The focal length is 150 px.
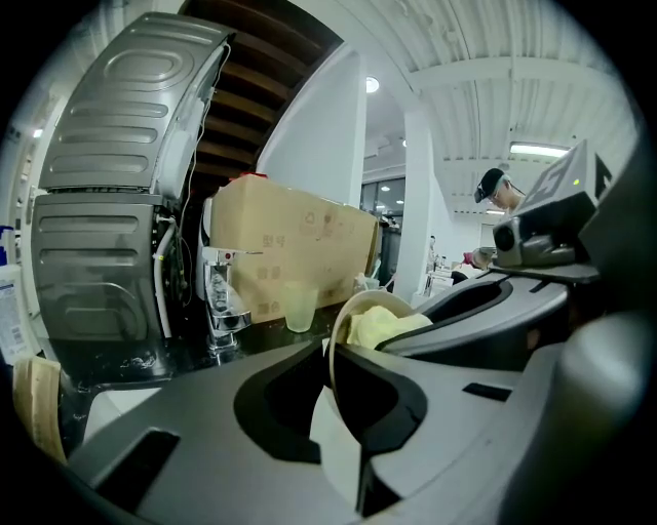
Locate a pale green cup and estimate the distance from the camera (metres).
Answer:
(301, 305), 0.307 metres

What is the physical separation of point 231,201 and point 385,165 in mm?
5236

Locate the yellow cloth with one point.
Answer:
(386,326)

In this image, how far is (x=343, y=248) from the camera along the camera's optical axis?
50.8 cm

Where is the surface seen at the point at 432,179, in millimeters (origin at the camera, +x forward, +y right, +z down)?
(1223, 1002, -796)

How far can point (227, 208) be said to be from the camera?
326mm

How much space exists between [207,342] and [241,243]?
198mm

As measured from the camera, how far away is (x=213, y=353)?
19.8 cm

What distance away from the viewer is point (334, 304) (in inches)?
20.02

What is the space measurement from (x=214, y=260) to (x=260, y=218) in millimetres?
134

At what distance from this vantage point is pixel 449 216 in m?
4.04

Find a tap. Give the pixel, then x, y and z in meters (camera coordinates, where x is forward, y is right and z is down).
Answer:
(220, 298), at (0.167, -0.134, 0.045)

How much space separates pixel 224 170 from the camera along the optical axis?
4.730 ft

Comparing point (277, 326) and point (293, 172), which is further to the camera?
point (293, 172)

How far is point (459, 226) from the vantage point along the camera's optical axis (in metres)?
4.11

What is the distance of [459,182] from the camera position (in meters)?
2.59

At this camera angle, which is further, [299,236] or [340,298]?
[340,298]

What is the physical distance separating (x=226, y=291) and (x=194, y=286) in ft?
4.01

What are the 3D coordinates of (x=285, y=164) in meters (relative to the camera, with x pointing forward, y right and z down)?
(1.254, -0.388, -0.897)

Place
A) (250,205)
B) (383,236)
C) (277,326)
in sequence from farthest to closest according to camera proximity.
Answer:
1. (383,236)
2. (277,326)
3. (250,205)
